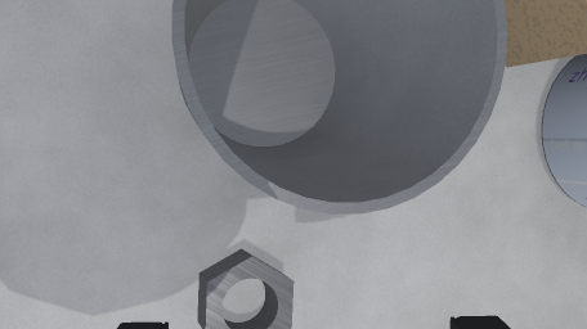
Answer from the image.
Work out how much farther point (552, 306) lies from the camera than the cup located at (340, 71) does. 4.4 centimeters
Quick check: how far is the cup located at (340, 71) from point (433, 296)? 10.2 centimeters
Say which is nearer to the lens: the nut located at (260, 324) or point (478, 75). Point (478, 75)
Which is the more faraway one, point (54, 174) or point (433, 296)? Point (433, 296)
